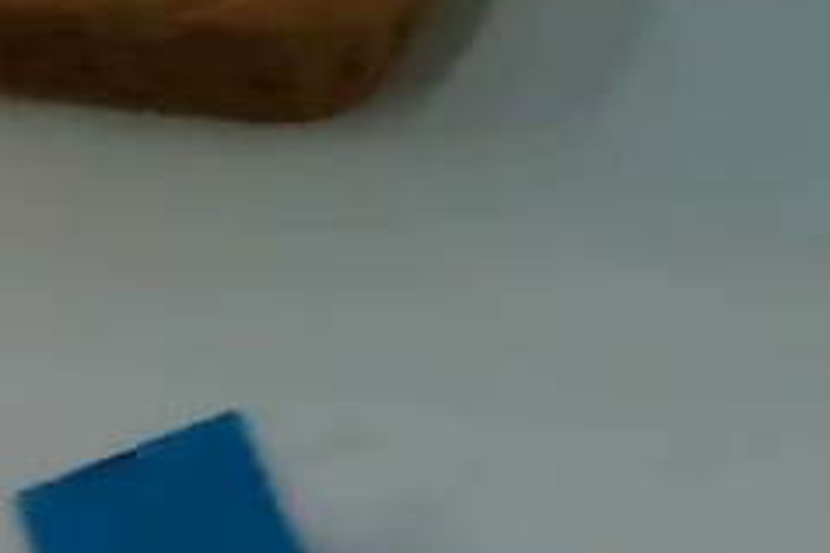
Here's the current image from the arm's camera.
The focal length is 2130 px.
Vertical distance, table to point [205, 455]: 0.049 metres
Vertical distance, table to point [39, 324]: 0.000 metres
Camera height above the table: 0.388 metres
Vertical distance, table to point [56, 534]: 0.049 metres
